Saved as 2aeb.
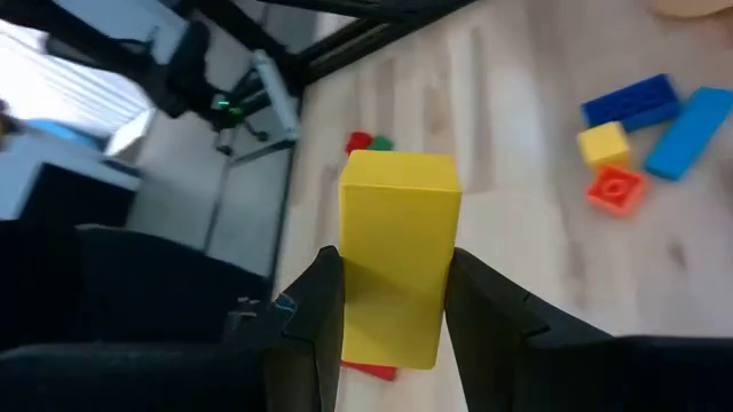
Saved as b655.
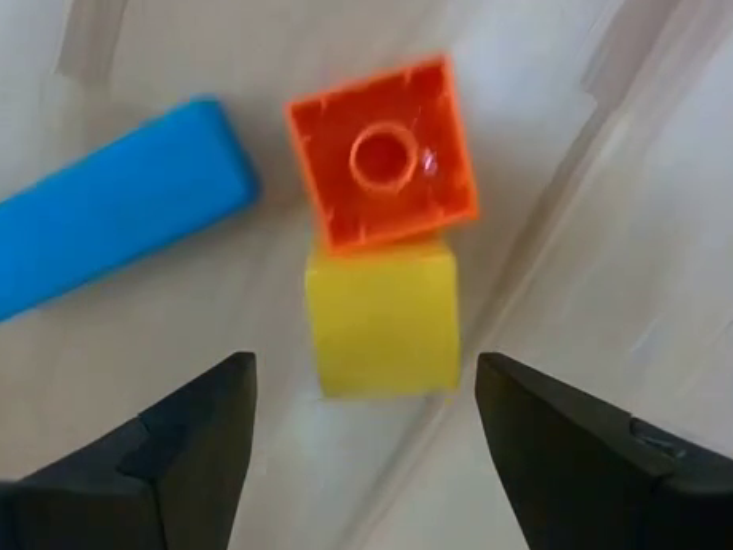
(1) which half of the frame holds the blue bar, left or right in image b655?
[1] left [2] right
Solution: 1
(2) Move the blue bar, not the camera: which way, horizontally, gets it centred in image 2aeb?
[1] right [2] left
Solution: 2
